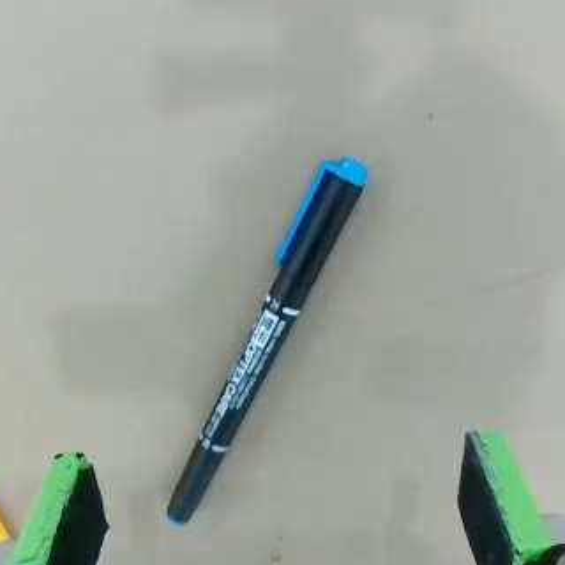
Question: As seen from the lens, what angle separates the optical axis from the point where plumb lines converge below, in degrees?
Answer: 17

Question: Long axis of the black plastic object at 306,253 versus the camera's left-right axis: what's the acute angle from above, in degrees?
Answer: 64

